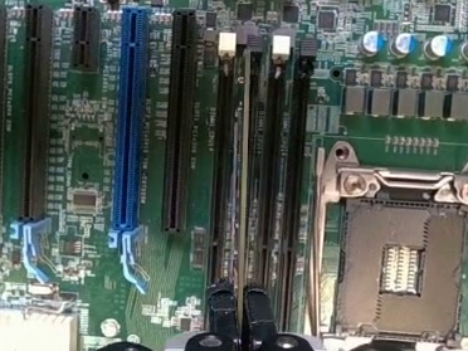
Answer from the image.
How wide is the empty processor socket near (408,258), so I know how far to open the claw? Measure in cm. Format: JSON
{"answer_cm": 4.8}

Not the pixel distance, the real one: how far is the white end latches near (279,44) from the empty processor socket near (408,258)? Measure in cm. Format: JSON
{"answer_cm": 10.3}

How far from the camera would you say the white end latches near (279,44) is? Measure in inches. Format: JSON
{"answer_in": 7.3}

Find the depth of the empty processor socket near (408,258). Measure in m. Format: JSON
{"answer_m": 0.205}

